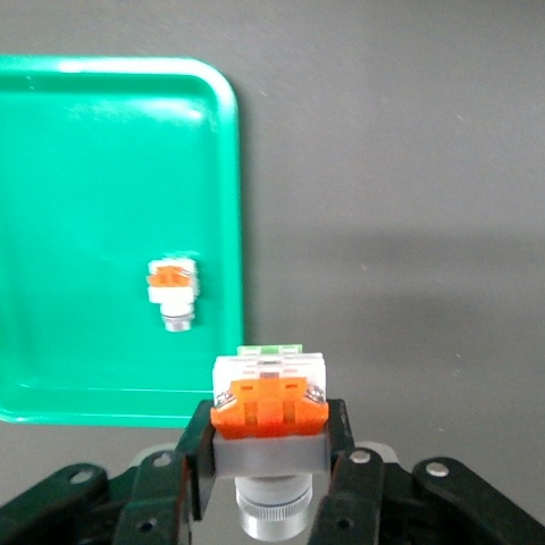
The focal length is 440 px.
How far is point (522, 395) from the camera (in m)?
0.45
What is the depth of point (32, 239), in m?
0.41
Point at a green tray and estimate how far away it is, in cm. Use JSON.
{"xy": [84, 169], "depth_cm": 38.7}
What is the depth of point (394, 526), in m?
0.11
